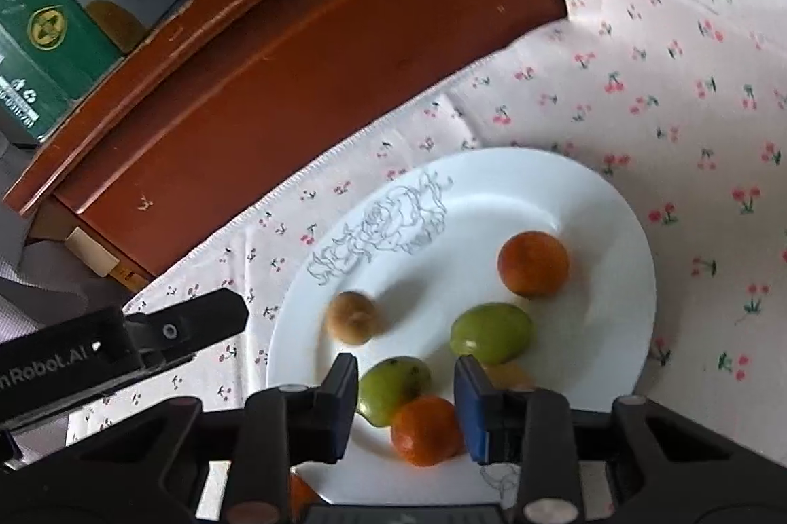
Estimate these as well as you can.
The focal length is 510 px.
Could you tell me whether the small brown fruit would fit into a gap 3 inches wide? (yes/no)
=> Yes.
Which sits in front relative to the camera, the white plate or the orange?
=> The orange.
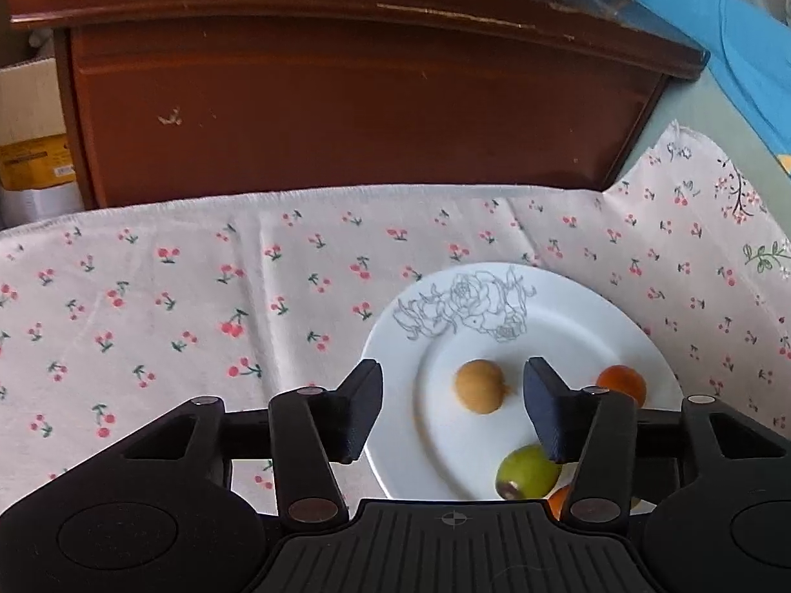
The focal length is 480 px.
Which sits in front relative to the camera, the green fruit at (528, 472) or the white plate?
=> The green fruit.
